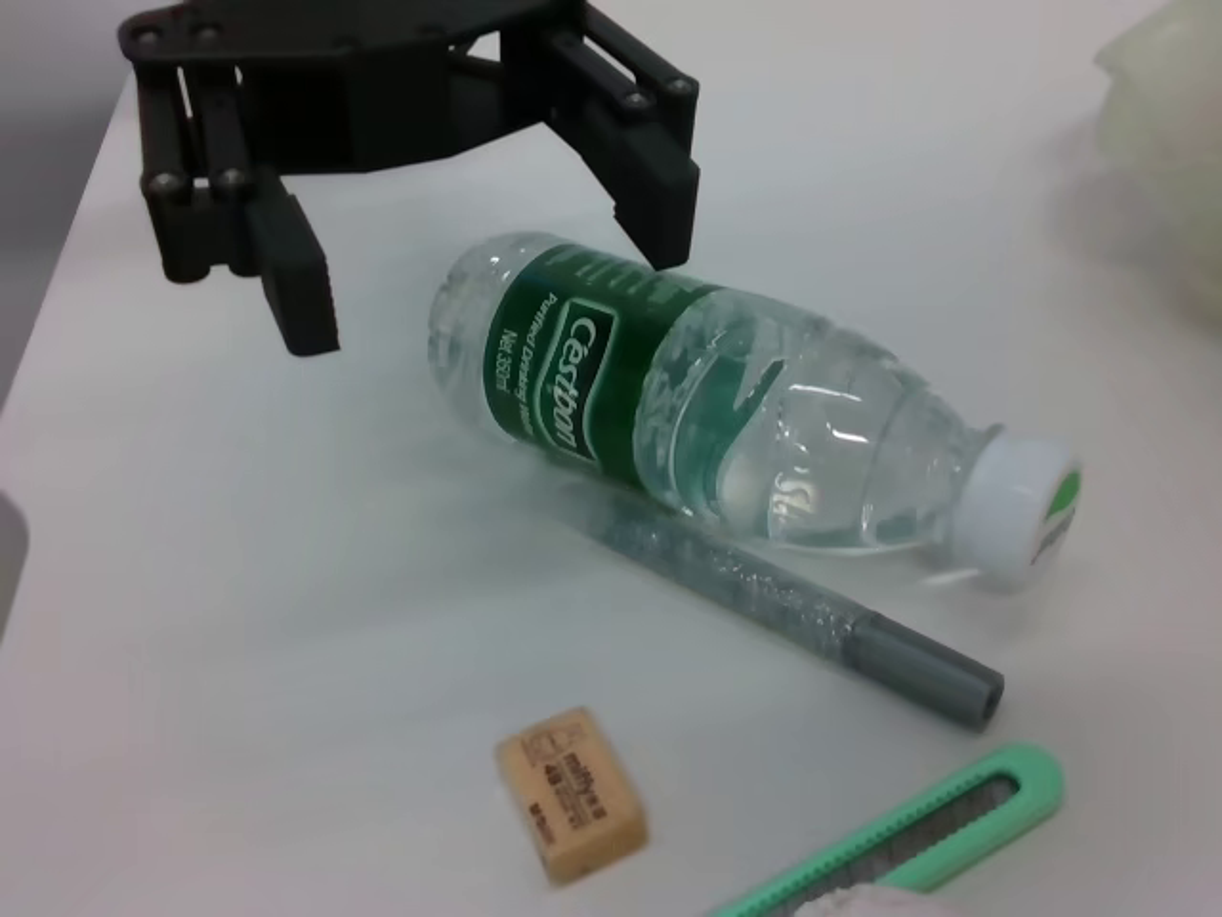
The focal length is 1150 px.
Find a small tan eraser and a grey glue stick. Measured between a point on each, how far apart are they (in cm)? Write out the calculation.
Small tan eraser: pixel (569, 795), depth ≈ 23.9 cm
Grey glue stick: pixel (793, 602), depth ≈ 27.2 cm
Difference in the image plane ≈ 6.2 cm
Depth difference = 27.2 - 23.9 = 3.3 cm
Total distance = √(difference in the image plane² + depth difference²) = √(6.2² + 3.3²) = 7.0 cm
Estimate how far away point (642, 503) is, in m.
0.306
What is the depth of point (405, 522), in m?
0.332
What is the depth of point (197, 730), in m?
0.281
